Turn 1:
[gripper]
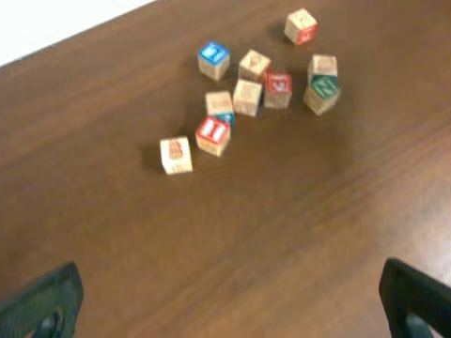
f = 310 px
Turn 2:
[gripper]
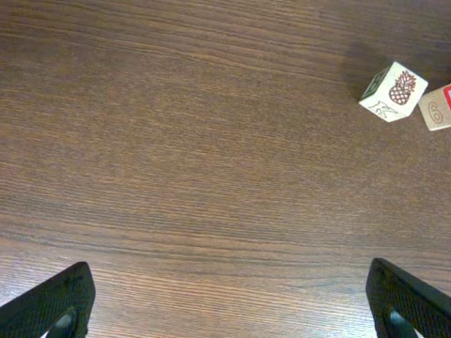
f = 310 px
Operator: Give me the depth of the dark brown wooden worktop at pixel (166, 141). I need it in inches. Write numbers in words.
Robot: Ten inches
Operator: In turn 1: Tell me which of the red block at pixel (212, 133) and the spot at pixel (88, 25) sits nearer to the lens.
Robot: The red block at pixel (212, 133)
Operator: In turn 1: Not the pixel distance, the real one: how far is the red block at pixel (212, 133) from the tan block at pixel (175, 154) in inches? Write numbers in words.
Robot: Two inches
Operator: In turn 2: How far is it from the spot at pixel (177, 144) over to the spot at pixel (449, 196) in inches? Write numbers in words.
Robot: Nine inches
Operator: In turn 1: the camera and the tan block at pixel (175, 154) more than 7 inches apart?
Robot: Yes
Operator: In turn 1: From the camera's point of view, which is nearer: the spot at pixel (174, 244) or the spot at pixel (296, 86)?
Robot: The spot at pixel (174, 244)
